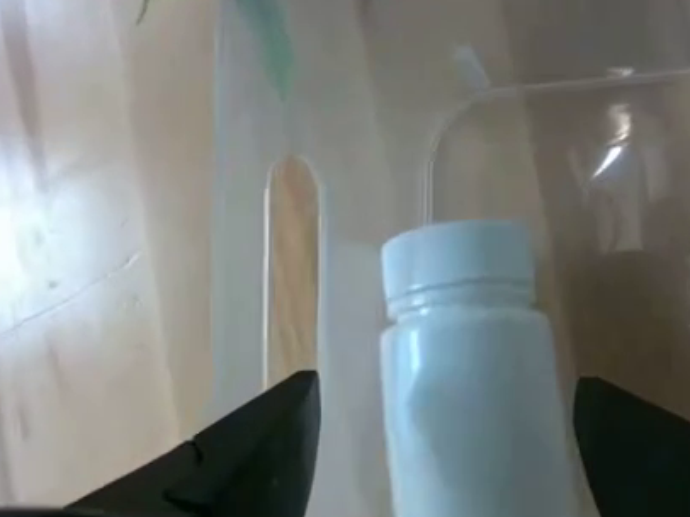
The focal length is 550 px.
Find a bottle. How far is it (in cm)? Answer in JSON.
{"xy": [483, 463], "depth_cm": 11.4}
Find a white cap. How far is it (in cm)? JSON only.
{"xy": [442, 254], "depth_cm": 11.9}
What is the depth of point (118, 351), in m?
0.200
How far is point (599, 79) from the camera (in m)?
0.143
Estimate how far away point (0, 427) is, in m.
0.223
